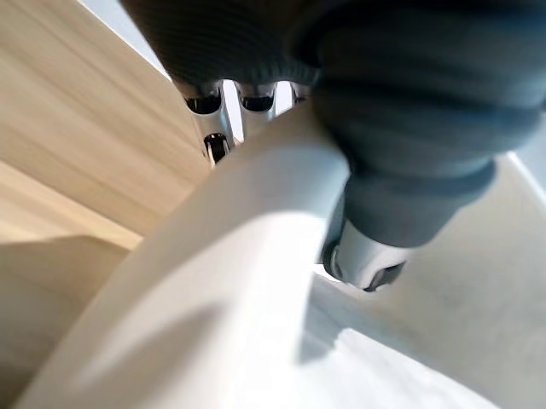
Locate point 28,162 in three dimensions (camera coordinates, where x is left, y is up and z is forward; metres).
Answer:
(0.112, 0.021, 0.112)

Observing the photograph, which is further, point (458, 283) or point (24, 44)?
point (458, 283)

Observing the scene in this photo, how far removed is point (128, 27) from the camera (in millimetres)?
129

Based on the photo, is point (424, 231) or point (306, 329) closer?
point (424, 231)

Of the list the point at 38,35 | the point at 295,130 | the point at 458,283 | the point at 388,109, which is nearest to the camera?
the point at 388,109

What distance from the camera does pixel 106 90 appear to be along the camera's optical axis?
129mm

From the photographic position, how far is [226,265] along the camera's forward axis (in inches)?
2.87

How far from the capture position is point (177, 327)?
2.69 inches

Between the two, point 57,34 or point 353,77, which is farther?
point 57,34

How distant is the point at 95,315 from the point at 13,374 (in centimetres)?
4.1

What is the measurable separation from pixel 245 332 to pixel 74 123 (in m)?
0.129

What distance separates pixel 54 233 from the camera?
0.101 m

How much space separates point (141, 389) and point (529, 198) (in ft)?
0.683

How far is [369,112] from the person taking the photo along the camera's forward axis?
63 millimetres

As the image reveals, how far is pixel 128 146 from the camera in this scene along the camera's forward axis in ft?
0.440

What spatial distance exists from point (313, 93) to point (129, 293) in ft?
0.269

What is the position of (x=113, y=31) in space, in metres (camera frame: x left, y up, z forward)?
(0.082, 0.087, 0.125)

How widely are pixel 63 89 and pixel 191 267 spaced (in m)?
0.116

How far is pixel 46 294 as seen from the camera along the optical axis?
4.23 inches

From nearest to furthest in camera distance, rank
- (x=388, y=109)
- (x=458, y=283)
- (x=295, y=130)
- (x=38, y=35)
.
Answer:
(x=388, y=109)
(x=295, y=130)
(x=38, y=35)
(x=458, y=283)

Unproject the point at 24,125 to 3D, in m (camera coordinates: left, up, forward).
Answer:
(0.114, 0.037, 0.112)

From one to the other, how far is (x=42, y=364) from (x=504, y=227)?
9.58 inches

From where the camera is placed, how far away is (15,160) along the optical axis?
0.371 feet
